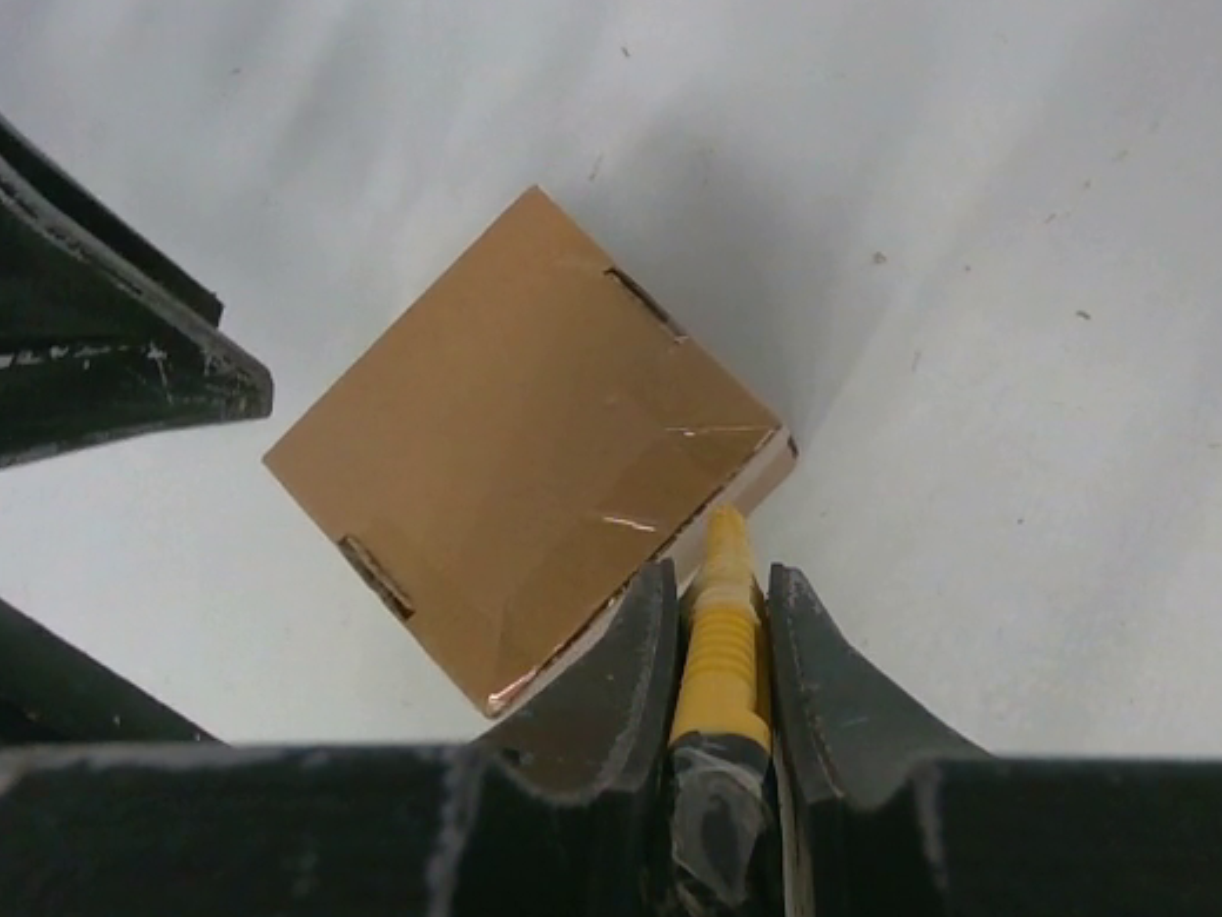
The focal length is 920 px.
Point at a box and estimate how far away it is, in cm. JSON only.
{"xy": [529, 440], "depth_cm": 25.0}
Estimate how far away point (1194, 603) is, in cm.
27.5
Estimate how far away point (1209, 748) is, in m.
0.269
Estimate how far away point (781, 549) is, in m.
0.295
